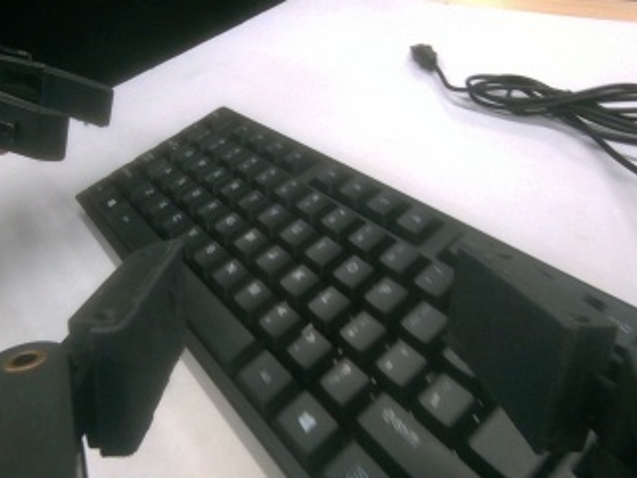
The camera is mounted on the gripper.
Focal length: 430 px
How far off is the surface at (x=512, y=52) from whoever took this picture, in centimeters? Looking through the camera, the surface at (x=512, y=52) is about 35.3 cm away.
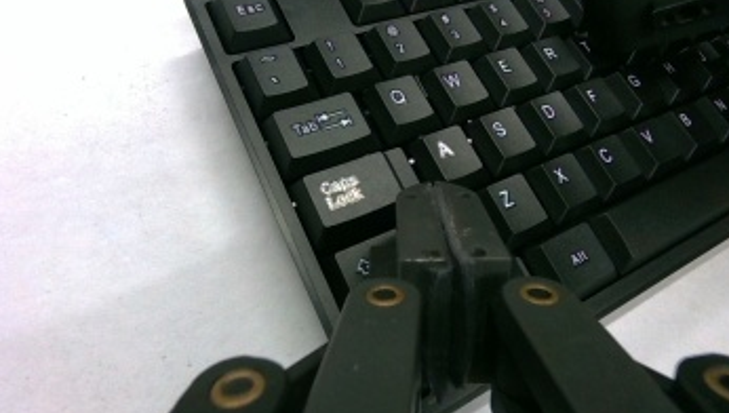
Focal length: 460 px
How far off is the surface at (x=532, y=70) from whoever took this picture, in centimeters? Looking through the camera, the surface at (x=532, y=70) is about 13.6 cm away.
